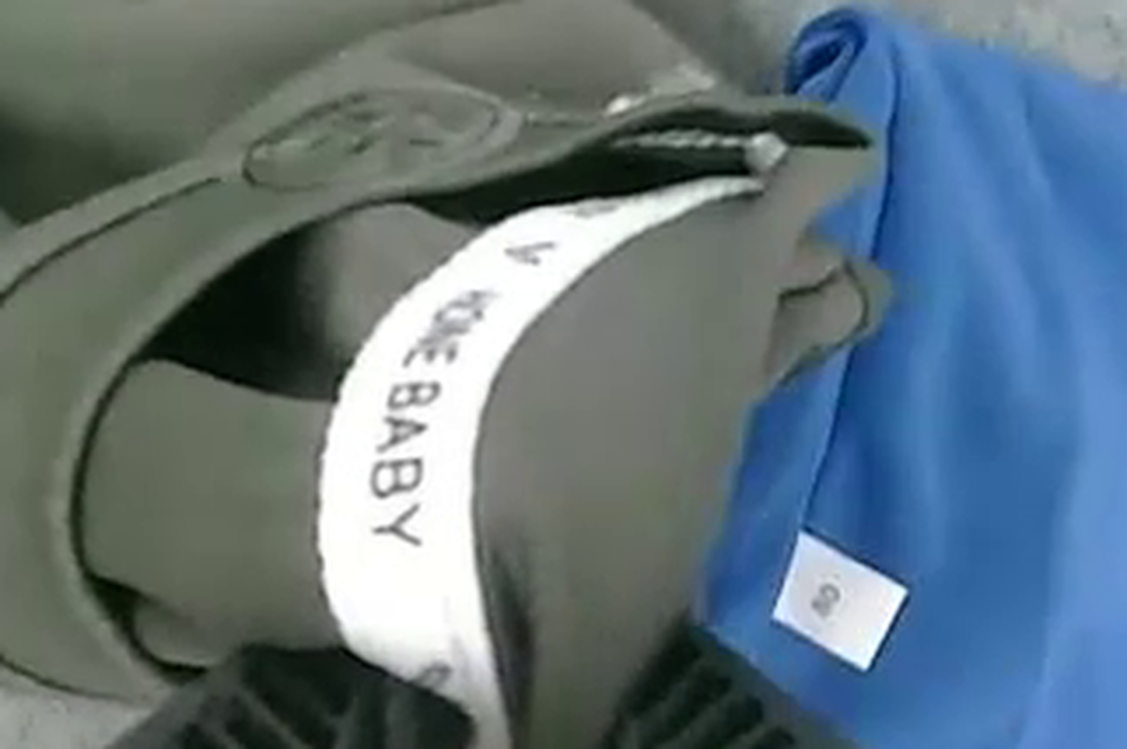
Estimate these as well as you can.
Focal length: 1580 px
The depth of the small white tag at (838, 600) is 23.0 cm.
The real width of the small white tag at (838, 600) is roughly 1.7 cm.
